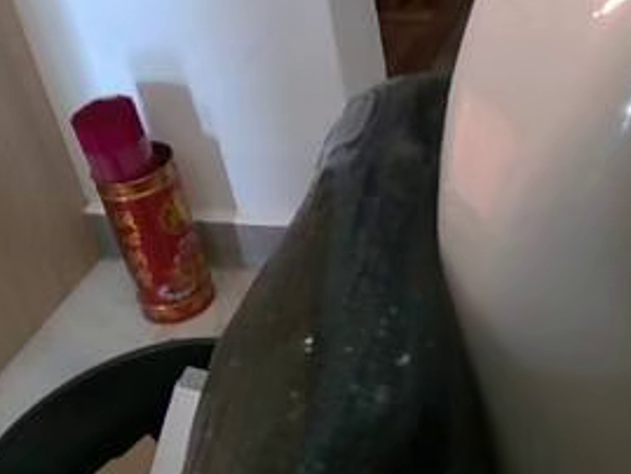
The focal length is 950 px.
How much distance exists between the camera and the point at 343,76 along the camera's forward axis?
1154 mm

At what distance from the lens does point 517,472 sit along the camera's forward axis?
2.70 inches

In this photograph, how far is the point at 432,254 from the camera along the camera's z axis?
2.59 inches

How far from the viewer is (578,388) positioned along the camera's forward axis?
62 mm

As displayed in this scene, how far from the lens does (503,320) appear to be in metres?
0.062

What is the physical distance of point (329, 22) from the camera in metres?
1.107

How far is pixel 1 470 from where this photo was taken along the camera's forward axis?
83.2 cm

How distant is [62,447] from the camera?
87.6 cm

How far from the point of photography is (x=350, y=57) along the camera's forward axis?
1.172 meters
